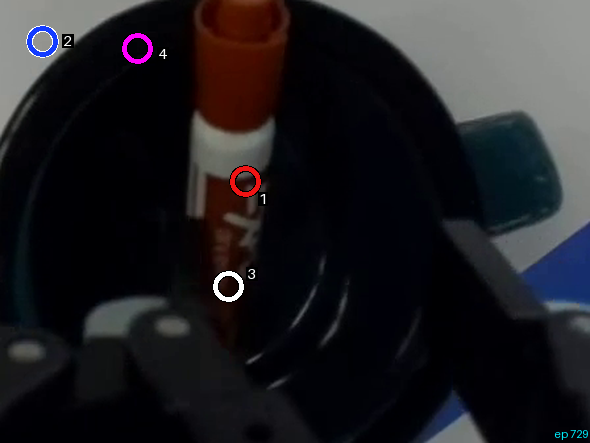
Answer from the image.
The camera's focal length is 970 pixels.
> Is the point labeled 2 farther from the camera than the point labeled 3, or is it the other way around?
The point labeled 2.
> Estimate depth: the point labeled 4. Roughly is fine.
19 cm.
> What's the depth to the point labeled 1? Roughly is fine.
20 cm.
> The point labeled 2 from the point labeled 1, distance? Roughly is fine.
10 cm.
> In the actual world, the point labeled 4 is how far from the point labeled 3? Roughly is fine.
6 cm.
